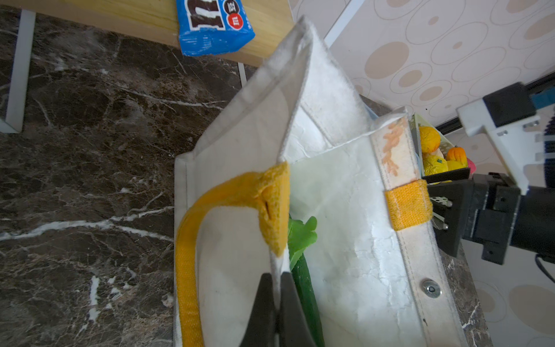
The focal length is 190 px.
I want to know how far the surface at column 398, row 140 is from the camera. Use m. 0.185 m.
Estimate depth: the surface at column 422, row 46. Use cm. 48.1 cm.
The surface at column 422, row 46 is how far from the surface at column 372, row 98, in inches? 6.8 in.
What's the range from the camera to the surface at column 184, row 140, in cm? 29.5 cm.
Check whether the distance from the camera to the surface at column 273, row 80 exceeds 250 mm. No.
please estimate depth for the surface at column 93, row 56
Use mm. 270 mm.
